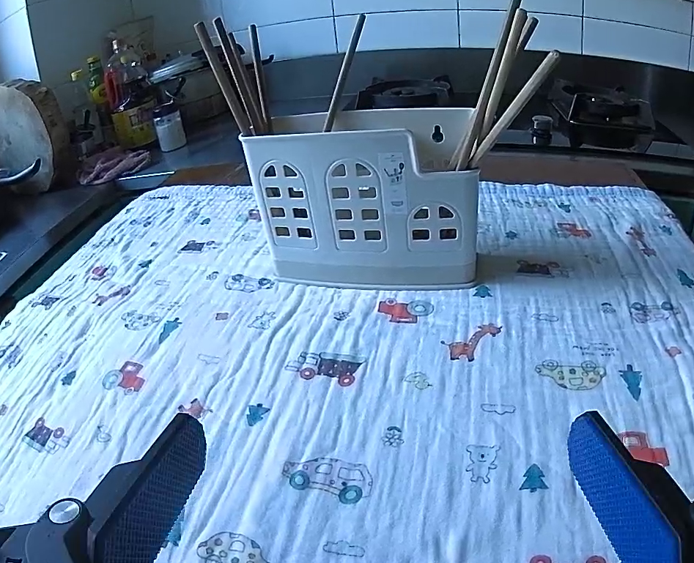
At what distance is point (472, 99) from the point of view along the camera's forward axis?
1011 millimetres

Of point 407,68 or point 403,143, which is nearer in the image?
point 403,143

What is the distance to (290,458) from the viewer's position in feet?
0.858

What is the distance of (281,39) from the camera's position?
1.134m

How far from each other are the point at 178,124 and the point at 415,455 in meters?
0.941

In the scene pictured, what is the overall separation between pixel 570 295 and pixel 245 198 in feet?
1.449

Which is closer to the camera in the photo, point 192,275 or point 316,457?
point 316,457

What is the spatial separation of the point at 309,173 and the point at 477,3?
94.1 cm

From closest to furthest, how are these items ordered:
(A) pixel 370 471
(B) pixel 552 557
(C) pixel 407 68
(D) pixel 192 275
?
(B) pixel 552 557
(A) pixel 370 471
(D) pixel 192 275
(C) pixel 407 68

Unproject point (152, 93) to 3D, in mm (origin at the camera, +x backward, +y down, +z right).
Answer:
(-971, -461, -486)

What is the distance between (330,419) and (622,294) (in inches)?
10.76

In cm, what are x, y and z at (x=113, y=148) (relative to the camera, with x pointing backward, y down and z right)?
(-93.0, -31.3, -55.2)

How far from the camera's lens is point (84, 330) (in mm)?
405

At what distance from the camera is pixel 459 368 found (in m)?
0.304

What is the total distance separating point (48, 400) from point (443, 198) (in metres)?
0.380

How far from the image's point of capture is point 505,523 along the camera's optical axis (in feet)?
0.674

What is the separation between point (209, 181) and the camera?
0.696 m

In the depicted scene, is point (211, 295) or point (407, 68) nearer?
point (211, 295)

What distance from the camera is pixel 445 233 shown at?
35.9 centimetres

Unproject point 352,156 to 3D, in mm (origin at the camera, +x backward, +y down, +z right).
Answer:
(-334, -95, 4)

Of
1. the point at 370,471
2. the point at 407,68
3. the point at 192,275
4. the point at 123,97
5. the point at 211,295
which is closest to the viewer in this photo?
the point at 370,471

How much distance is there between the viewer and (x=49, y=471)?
264mm

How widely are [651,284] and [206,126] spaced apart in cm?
105.5
